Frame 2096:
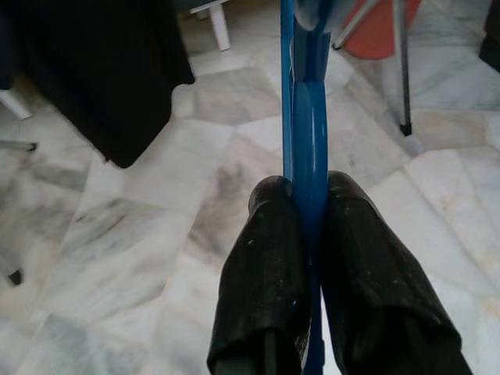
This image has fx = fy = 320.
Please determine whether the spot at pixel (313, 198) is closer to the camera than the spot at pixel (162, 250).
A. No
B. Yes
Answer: B. Yes
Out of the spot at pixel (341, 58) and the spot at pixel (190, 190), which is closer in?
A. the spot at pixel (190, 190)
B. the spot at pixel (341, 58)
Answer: A. the spot at pixel (190, 190)
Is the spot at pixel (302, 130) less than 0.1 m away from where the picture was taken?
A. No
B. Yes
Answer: B. Yes
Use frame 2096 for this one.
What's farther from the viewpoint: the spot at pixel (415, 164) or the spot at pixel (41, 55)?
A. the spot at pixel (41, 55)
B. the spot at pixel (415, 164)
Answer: B. the spot at pixel (415, 164)
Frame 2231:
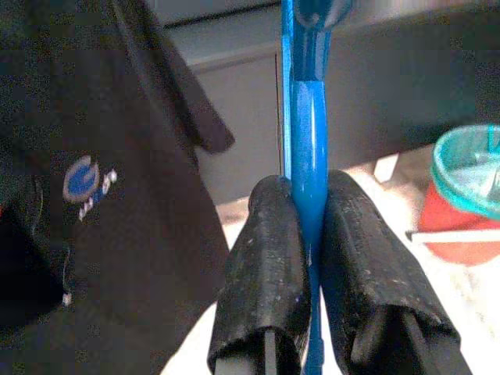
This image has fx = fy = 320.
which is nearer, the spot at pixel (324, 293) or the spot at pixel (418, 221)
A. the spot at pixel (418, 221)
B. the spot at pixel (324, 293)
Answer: B. the spot at pixel (324, 293)
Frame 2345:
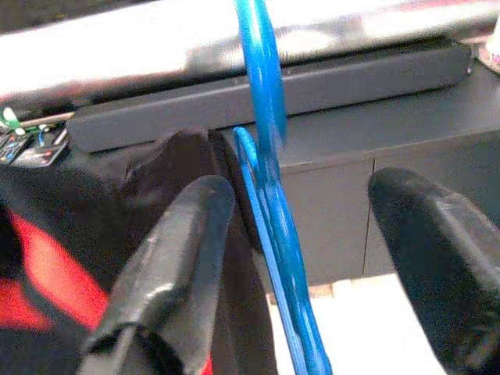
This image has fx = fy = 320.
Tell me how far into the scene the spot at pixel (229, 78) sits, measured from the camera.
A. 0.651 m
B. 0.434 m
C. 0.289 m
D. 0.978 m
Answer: A. 0.651 m
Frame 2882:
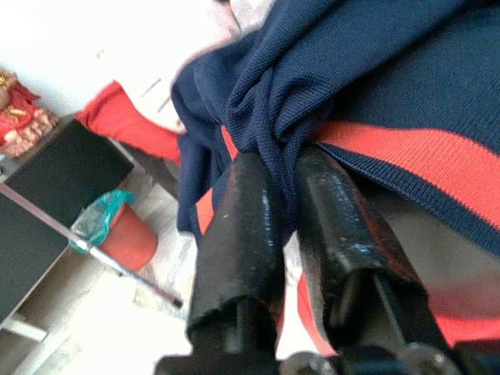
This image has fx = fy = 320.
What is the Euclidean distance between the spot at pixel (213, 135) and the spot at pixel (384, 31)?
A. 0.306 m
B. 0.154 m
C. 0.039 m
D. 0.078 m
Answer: D. 0.078 m
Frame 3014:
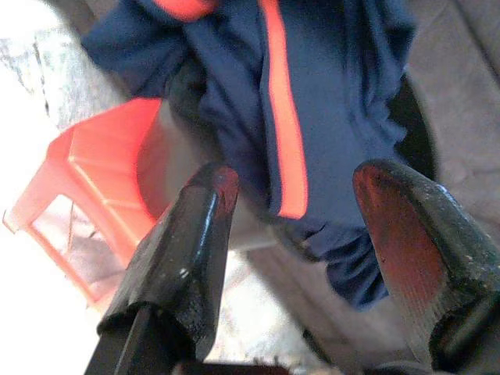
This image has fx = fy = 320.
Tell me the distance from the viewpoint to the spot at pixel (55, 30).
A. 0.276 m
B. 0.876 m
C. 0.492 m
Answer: B. 0.876 m
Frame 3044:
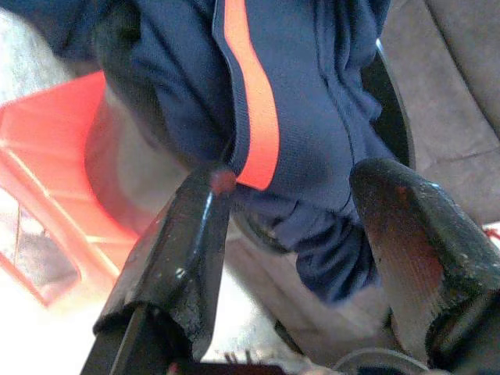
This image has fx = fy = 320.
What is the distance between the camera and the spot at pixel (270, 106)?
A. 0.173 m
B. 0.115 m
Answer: B. 0.115 m
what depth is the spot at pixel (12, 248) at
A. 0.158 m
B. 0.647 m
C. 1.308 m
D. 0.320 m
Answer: B. 0.647 m
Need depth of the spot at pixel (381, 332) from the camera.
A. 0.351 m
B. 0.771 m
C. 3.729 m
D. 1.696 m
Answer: B. 0.771 m
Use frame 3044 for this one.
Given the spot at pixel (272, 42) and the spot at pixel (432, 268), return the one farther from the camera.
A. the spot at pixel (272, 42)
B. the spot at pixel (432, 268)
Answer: A. the spot at pixel (272, 42)
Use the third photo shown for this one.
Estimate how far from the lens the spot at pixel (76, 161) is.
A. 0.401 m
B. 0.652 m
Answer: B. 0.652 m
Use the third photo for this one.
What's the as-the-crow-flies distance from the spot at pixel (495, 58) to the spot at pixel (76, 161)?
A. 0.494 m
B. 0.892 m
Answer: B. 0.892 m
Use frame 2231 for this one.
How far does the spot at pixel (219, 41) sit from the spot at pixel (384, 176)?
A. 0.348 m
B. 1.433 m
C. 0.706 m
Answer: C. 0.706 m
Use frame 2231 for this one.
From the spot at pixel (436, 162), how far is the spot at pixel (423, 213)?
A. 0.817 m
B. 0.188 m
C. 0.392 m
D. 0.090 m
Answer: B. 0.188 m
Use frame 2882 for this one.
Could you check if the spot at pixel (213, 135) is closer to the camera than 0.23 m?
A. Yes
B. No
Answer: A. Yes
